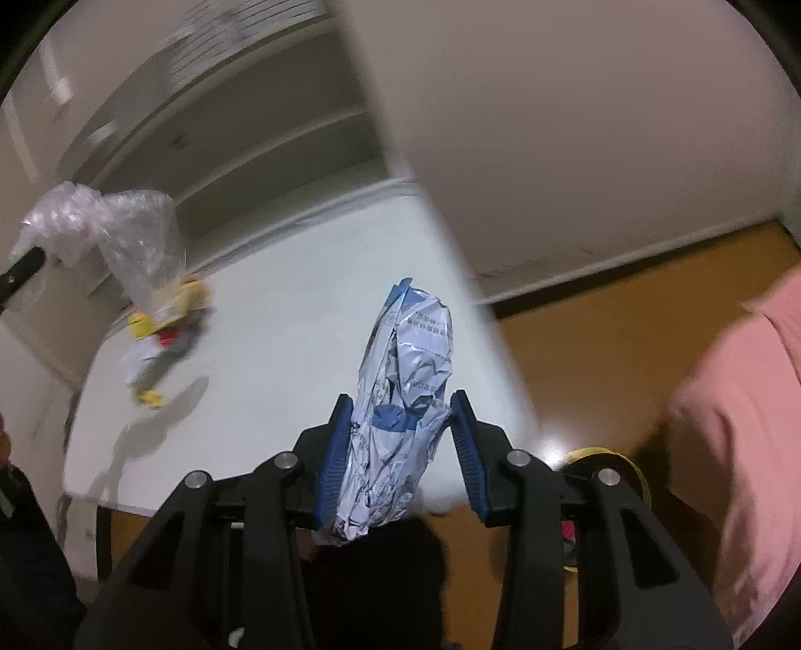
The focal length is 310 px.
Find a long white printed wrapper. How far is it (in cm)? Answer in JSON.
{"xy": [401, 411], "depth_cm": 10.6}
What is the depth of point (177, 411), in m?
0.272
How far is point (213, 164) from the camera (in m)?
0.466
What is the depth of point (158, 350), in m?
0.358
